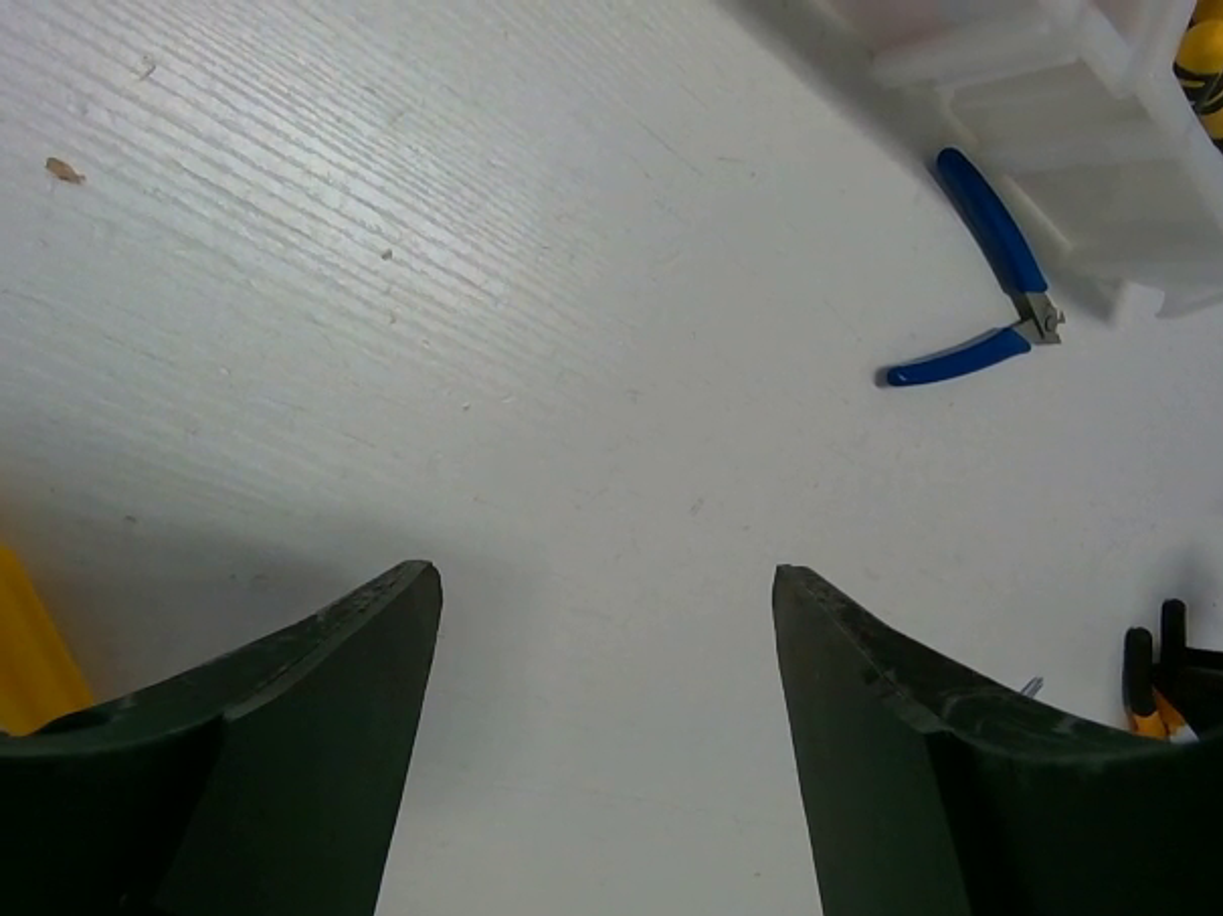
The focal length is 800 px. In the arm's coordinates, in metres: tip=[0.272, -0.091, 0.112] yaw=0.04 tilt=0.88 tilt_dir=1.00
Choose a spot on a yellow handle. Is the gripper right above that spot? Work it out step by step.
Yellow handle: pixel (31, 670)
Spot straight below the gripper: (422, 494)
Error right in the image ≈ -0.095 m
Error up in the image ≈ -0.027 m
Image right, in the arm's axes = (cos(yaw), sin(yaw)) = (cos(0.04), sin(0.04)) = (0.999, 0.040)
Image up, in the arm's axes = (-sin(yaw), cos(yaw)) = (-0.040, 0.999)
Move = error right × image right + error up × image up = -0.095 × (0.999, 0.040) + (-0.027) × (-0.040, 0.999) = (-0.094, -0.031) m
Target = tip + move = (0.272, -0.091) + (-0.094, -0.031) = (0.178, -0.122) m
Length of the move = √((-0.094)² + (-0.031)²) = 0.099 m
Lined up (within 0.02 m)? 0.099 ≥ 0.02, so no
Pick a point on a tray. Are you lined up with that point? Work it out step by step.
Tray: pixel (1072, 122)
Spot straight below the gripper: (422, 494)
Error right in the image ≈ 0.206 m
Error up in the image ≈ 0.115 m
Image right, in the arm's axes = (cos(yaw), sin(yaw)) = (cos(0.04), sin(0.04)) = (0.999, 0.040)
Image up, in the arm's axes = (-sin(yaw), cos(yaw)) = (-0.040, 0.999)
Move = error right × image right + error up × image up = 0.206 × (0.999, 0.040) + 0.115 × (-0.040, 0.999) = (0.201, 0.123) m
Target = tip + move = (0.272, -0.091) + (0.201, 0.123) = (0.473, 0.032) m
Length of the move = √(0.201² + 0.123²) = 0.236 m
Lined up (within 0.02 m)? 0.236 ≥ 0.02, so no
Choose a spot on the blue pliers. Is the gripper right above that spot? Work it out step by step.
Blue pliers: pixel (1015, 255)
Spot straight below the gripper: (422, 494)
Error right in the image ≈ 0.252 m
Error up in the image ≈ 0.077 m
Image right, in the arm's axes = (cos(yaw), sin(yaw)) = (cos(0.04), sin(0.04)) = (0.999, 0.040)
Image up, in the arm's axes = (-sin(yaw), cos(yaw)) = (-0.040, 0.999)
Move = error right × image right + error up × image up = 0.252 × (0.999, 0.040) + 0.077 × (-0.040, 0.999) = (0.249, 0.087) m
Target = tip + move = (0.272, -0.091) + (0.249, 0.087) = (0.521, -0.004) m
Length of the move = √(0.249² + 0.087²) = 0.264 m
Lined up (within 0.02 m)? 0.264 ≥ 0.02, so no
